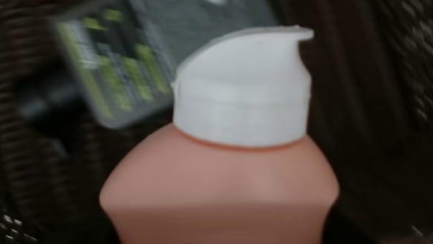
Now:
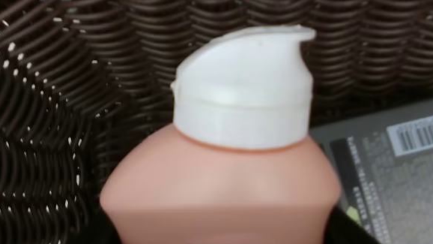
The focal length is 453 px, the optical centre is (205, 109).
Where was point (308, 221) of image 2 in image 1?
moved
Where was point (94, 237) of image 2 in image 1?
on the gripper
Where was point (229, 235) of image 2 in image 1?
moved
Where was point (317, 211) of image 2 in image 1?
moved
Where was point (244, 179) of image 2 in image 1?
moved
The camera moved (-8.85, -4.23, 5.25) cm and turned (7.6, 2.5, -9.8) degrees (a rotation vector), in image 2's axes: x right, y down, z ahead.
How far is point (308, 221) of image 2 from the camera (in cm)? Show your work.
In image 1: it moved, so can't triangulate
Depth by eye: about 9.0 cm
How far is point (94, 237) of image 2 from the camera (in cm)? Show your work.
In image 1: it moves with the camera, so can't triangulate
Depth by eye: about 10.0 cm
